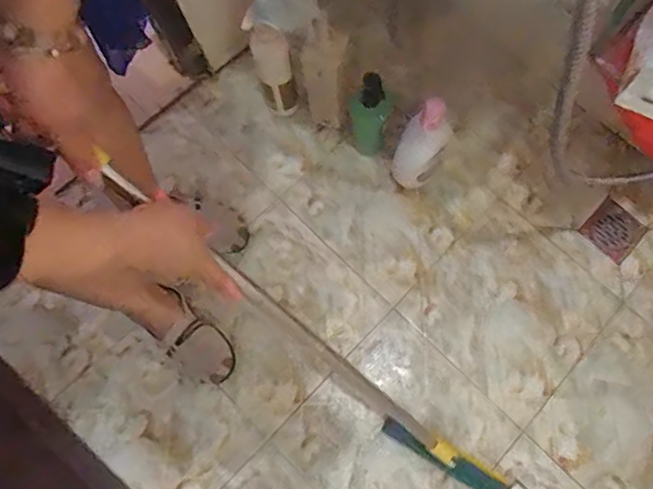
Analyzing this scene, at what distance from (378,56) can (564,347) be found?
0.670 meters

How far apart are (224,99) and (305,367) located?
540 millimetres

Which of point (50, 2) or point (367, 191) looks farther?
point (367, 191)

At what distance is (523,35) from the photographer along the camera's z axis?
0.951 metres

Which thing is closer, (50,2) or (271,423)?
(50,2)

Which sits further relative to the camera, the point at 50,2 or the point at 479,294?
the point at 479,294

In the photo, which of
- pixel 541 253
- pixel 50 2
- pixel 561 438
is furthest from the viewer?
pixel 541 253

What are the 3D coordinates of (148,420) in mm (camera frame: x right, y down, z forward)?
(-287, 288, 937)

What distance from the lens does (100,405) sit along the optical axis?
0.944m

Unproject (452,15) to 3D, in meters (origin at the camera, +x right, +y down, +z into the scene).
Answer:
(0.252, -0.456, 1.010)

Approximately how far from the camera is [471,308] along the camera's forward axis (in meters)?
0.942

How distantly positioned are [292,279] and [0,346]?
49.8 centimetres

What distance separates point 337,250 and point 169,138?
0.399 metres

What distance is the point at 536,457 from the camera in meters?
0.870

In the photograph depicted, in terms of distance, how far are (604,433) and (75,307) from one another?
93.4 cm

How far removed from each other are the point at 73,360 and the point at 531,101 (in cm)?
94.7

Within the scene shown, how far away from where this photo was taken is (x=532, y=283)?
95.0 cm

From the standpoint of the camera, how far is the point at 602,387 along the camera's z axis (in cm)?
89.2

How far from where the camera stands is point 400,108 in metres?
1.081

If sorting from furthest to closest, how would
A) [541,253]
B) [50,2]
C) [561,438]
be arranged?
[541,253]
[561,438]
[50,2]

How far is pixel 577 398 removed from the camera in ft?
2.921

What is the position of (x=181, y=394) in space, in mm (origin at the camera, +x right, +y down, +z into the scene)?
(-237, 251, 945)

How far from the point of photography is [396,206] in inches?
39.11
